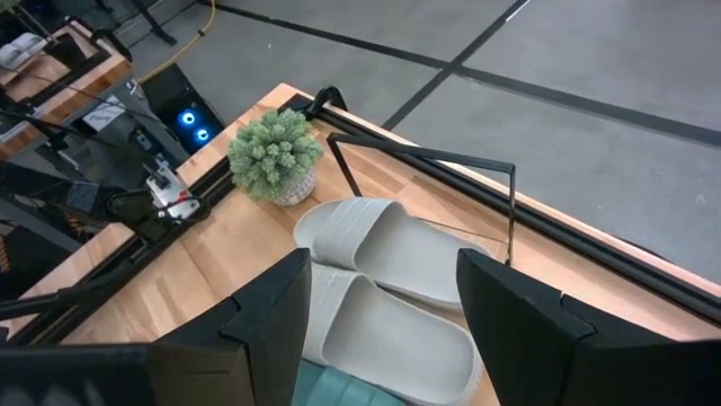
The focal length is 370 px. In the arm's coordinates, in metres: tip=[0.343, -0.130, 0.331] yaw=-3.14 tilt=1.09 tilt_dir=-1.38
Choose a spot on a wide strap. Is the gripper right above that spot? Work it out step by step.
Wide strap: at (341, 235)
Going straight down, the gripper lands: below the image
Gap right in the image ≈ -0.112 m
Gap up in the image ≈ 0.181 m
Image right, in the arm's axes = (cos(yaw), sin(yaw)) = (cos(-3.14), sin(-3.14)) = (-1.000, -0.002)
Image up, in the arm's axes = (-sin(yaw), cos(yaw)) = (0.002, -1.000)
Move = gap right × image right + gap up × image up = -0.112 × (-1.000, -0.002) + 0.181 × (0.002, -1.000) = (0.112, -0.181) m
Target = tip + move = (0.343, -0.130) + (0.112, -0.181) = (0.455, -0.311) m
Distance to move = √(0.112² + (-0.181)²) = 0.213 m
Lined up (within 0.02 m)? 0.213 ≥ 0.02, so no
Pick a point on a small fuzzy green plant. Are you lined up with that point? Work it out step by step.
Small fuzzy green plant: at (274, 152)
Going straight down, the gripper lands: below the image
Gap right in the image ≈ -0.214 m
Gap up in the image ≈ 0.334 m
Image right, in the arm's axes = (cos(yaw), sin(yaw)) = (cos(-3.14), sin(-3.14)) = (-1.000, -0.002)
Image up, in the arm's axes = (-sin(yaw), cos(yaw)) = (0.002, -1.000)
Move = gap right × image right + gap up × image up = -0.214 × (-1.000, -0.002) + 0.334 × (0.002, -1.000) = (0.215, -0.334) m
Target = tip + move = (0.343, -0.130) + (0.215, -0.334) = (0.558, -0.464) m
Distance to move = √(0.215² + (-0.334)²) = 0.397 m
Lined up (within 0.02 m)? 0.397 ≥ 0.02, so no
